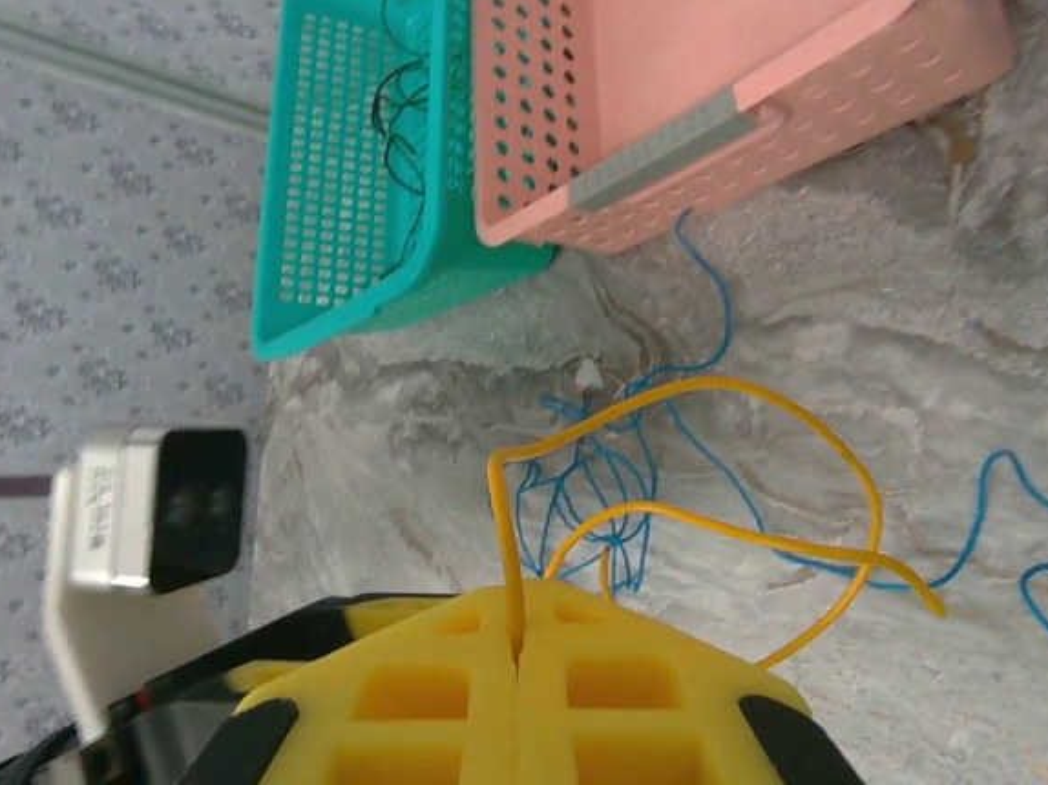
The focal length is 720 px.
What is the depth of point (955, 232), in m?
0.245
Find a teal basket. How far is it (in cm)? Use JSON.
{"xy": [369, 247], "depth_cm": 57.1}
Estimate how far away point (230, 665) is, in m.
0.179
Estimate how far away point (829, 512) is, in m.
0.267
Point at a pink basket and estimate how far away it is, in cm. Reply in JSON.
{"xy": [674, 59], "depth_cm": 36.2}
